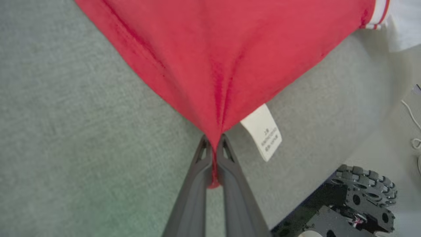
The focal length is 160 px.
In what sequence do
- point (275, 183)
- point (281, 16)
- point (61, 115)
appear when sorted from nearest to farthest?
point (61, 115)
point (275, 183)
point (281, 16)

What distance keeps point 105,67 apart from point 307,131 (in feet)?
0.51

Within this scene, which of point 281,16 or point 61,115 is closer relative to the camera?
point 61,115

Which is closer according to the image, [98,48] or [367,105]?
[98,48]

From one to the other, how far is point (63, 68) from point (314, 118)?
18.2 cm

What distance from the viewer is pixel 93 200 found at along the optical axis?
7.9cm

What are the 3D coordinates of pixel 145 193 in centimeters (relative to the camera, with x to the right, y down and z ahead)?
(-3.6, 4.5, 8.9)

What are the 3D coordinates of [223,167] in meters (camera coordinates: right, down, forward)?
(0.006, 0.024, 0.072)

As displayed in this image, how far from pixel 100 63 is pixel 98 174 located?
0.06m

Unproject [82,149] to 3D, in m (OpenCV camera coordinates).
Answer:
(-0.067, 0.019, 0.084)

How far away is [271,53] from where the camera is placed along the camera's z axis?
12.8 centimetres

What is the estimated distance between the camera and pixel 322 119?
0.450ft

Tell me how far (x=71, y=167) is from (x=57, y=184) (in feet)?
0.03

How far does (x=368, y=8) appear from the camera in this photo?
0.17 m

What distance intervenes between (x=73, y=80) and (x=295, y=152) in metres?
0.16

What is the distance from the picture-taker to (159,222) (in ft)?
0.30

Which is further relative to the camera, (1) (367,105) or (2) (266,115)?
(1) (367,105)

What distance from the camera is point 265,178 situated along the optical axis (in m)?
0.11

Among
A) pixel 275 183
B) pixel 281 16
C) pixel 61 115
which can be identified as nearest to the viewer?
pixel 61 115

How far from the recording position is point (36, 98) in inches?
3.32

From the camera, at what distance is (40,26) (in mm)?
96

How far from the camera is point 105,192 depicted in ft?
0.27

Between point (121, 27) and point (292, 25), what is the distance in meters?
0.14
